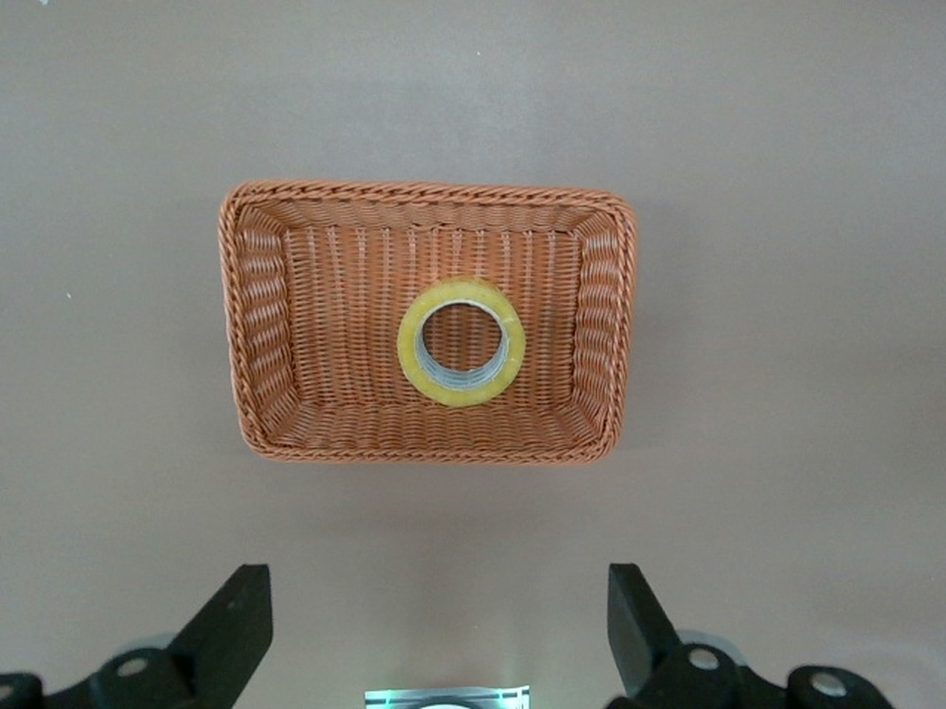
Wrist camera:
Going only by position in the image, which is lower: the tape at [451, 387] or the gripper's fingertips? In the image, the gripper's fingertips appear lower than the tape at [451, 387].
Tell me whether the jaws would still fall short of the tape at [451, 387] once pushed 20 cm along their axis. yes
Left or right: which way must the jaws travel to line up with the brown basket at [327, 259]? Left, I think.
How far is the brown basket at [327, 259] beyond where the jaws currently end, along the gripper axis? Approximately 37.4 cm.
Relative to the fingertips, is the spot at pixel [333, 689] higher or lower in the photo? In the photo, the spot at pixel [333, 689] appears lower than the fingertips.
